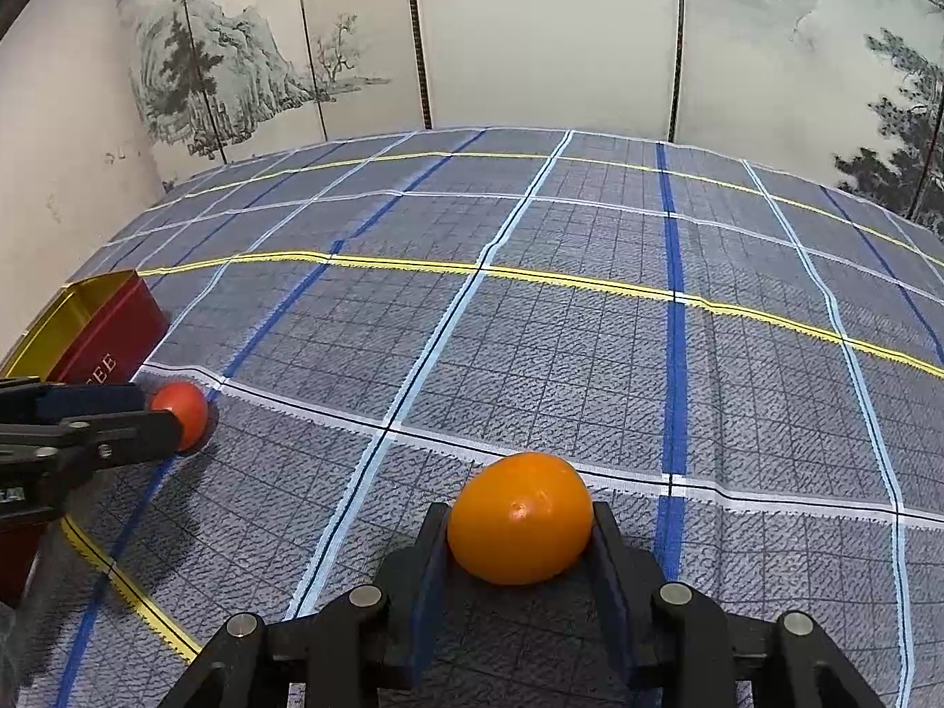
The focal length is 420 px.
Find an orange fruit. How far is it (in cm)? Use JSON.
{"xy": [520, 517], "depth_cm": 9.6}
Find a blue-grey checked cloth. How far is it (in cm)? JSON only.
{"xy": [588, 352], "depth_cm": 17.4}
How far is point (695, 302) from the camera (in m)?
0.20
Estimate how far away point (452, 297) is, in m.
0.20
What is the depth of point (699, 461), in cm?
13.8
